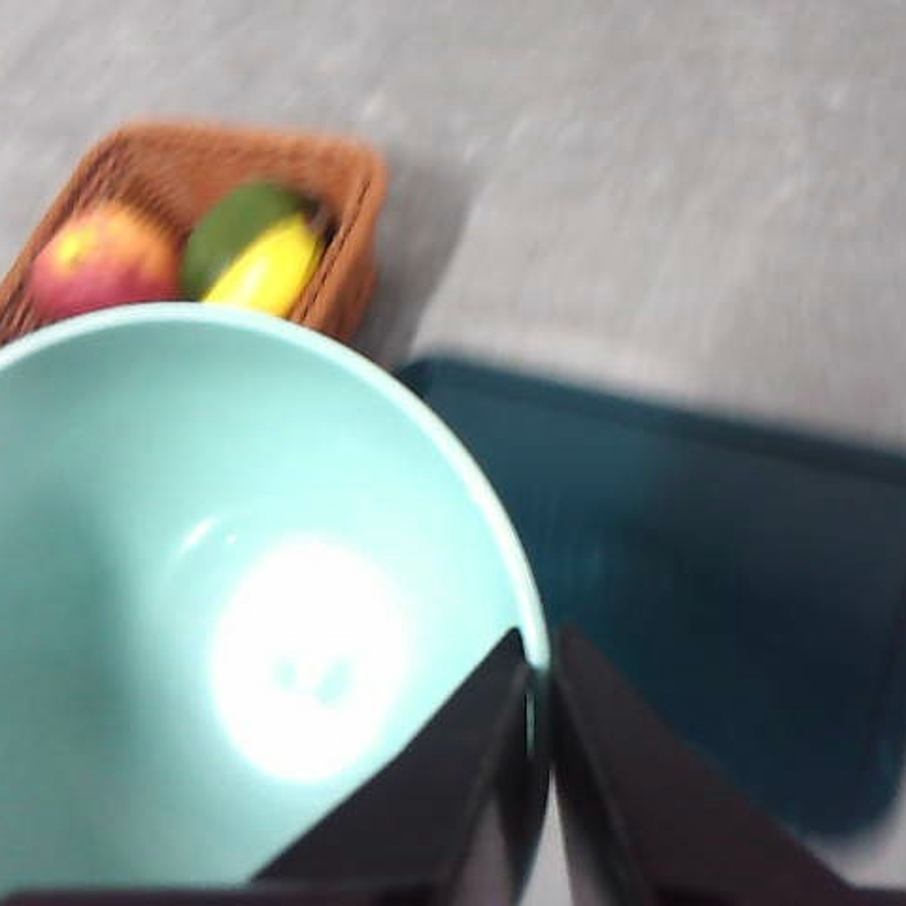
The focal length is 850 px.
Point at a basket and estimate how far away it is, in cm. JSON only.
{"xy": [172, 170], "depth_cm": 46.5}
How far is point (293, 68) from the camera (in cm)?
55.3
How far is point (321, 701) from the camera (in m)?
0.163
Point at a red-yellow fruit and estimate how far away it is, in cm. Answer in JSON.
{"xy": [110, 255], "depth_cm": 41.1}
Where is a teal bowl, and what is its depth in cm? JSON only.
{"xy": [218, 561], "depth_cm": 16.6}
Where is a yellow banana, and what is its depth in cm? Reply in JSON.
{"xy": [272, 268], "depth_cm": 38.5}
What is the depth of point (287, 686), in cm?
16.4
